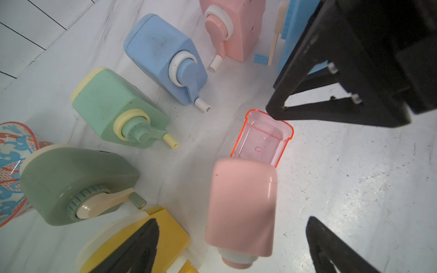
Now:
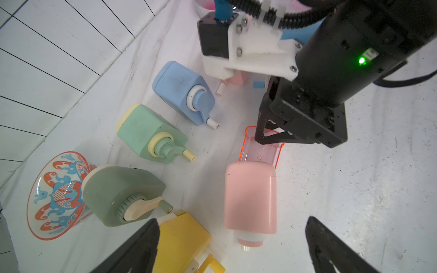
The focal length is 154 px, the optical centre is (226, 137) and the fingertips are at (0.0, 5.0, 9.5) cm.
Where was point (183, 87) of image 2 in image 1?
[165, 51]
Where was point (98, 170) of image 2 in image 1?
[42, 152]
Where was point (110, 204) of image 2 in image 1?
[56, 197]
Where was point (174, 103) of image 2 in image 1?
[152, 72]
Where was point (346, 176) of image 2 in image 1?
[354, 183]
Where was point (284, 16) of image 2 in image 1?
out of view
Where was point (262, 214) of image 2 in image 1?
[255, 231]
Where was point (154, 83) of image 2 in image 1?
[126, 41]
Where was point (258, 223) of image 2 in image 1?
[249, 241]
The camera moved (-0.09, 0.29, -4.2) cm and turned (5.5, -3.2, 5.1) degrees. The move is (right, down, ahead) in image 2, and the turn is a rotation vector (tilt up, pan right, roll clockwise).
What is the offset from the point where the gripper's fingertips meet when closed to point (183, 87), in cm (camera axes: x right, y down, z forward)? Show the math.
Match in image 1: (165, 51)
Lens distortion: small
Corrected for the turn = (165, 51) rotated by (-5.5, 3.2, -5.1) degrees = (171, 76)
Parallax in x = 171 - 183 = -12 px
Pixels from centre = 171 - 226 = -55 px
Depth = (focal length * move right - pixels from centre * move ahead) / parallax = (154 * (-0.09) - (-55) * (-4.2)) / (-12) = (-13.86 - 231) / (-12) = -244.86 / (-12) = 20.4 cm
Right of the camera: about -5.7 cm
Down from the camera: about -6.2 cm
Offset = (right, down, depth) - fingertips = (-5.7, -6.2, 20.4) - (0.0, 5.0, 9.5) = (-5.7, -11.2, 10.9) cm
Between the fingers? no
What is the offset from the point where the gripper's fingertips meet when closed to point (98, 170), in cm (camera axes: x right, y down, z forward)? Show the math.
Match in image 1: (42, 152)
Lens distortion: small
Corrected for the turn = (42, 152) rotated by (-5.5, 3.2, -5.1) degrees = (61, 181)
Parallax in x = 61 - 98 = -37 px
Pixels from centre = 61 - 226 = -165 px
Depth = (focal length * move right - pixels from centre * move ahead) / parallax = (154 * (-0.09) - (-165) * (-4.2)) / (-37) = (-13.86 - 693) / (-37) = -706.86 / (-37) = 19.1 cm
Right of the camera: about -16.0 cm
Down from the camera: about 3.9 cm
Offset = (right, down, depth) - fingertips = (-16.0, 3.9, 19.1) - (0.0, 5.0, 9.5) = (-16.0, -1.1, 9.6) cm
Between the fingers? no
